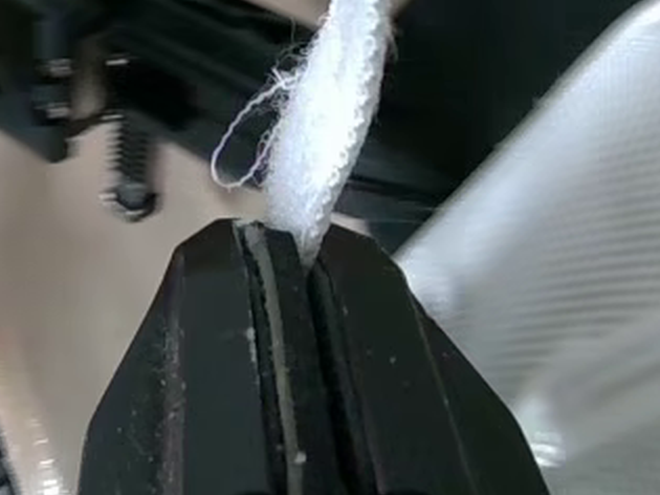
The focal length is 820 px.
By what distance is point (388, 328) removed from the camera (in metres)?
0.072

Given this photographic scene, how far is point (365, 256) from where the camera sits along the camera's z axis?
8.0cm

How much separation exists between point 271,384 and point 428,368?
1.3 centimetres

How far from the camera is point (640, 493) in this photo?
104 millimetres

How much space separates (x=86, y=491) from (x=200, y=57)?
103 millimetres

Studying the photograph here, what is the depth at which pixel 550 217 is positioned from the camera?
0.123m

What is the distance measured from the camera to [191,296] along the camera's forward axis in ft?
0.236

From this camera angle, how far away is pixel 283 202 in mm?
90

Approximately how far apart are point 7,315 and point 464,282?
0.224m

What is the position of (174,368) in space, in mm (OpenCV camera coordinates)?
(-12, 10, 66)

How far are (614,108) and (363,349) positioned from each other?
6.8 centimetres

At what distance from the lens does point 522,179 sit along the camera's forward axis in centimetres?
12.9

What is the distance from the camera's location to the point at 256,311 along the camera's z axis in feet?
0.236

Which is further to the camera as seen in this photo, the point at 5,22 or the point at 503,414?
the point at 5,22

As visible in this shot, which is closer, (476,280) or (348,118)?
(348,118)

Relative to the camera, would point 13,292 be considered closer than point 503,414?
No

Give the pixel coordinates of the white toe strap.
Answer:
[346,55]

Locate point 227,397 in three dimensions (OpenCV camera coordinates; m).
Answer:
(-0.008, 0.011, 0.063)
